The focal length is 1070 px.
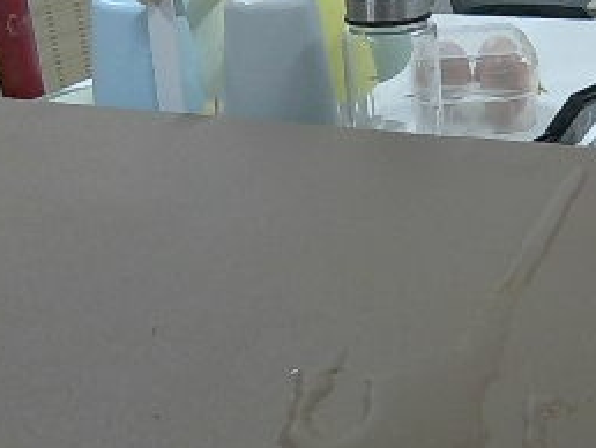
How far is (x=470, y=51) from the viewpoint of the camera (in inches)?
35.30

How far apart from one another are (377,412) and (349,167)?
22.3 centimetres

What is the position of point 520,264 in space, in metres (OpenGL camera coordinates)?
(0.090, -0.017, -0.428)

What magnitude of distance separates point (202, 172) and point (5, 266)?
0.395 ft

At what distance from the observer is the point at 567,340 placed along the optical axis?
37.0 centimetres

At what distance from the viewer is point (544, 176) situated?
510 millimetres

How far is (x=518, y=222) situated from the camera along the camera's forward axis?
0.47 m

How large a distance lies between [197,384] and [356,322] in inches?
2.51

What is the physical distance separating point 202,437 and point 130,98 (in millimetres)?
409

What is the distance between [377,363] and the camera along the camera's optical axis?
0.37 metres

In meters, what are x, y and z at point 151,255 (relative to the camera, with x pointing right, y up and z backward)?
(-0.062, -0.013, -0.476)

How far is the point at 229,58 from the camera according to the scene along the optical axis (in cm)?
67.8

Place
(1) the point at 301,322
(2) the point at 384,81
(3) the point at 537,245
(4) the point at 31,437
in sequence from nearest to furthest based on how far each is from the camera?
(4) the point at 31,437, (1) the point at 301,322, (3) the point at 537,245, (2) the point at 384,81

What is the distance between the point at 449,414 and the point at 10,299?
0.20 metres

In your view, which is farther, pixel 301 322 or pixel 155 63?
pixel 155 63

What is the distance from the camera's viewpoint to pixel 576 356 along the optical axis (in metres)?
0.36

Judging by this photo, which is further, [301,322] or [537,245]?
[537,245]

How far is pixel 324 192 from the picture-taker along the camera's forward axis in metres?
0.52

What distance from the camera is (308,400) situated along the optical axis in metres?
0.36

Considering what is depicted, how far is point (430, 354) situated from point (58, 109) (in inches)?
15.05

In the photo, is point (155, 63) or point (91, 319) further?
point (155, 63)

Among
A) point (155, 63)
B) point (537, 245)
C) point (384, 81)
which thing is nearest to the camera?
point (537, 245)

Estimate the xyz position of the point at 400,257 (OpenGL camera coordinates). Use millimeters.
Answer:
(43, -14, -448)
